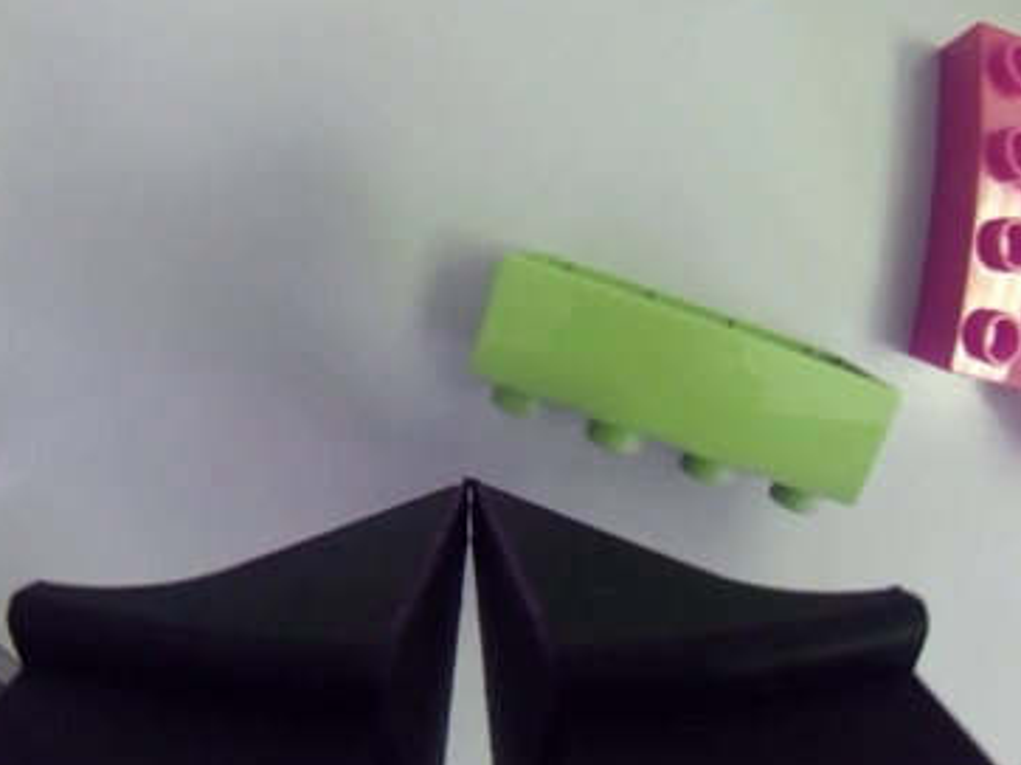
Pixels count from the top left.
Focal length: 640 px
Prompt: Looking from the camera, where would a wedge on the pink large brick @ 1005,220 stop it from drifting sideways into the lime brick @ 687,378, left or right?
A. right
B. left
Response: B

Prompt: To put a marker next to the pink large brick @ 1005,220 on the side nearest the lime brick @ 687,378, should it go on the right or left of the pink large brick @ 1005,220 in the photo?
A. left
B. right
Response: A

Prompt: Starting a slow upward pan at the bottom of the picture, which would a viewer see before the other: the lime brick @ 687,378 or the pink large brick @ 1005,220?
A. the pink large brick
B. the lime brick
Response: B

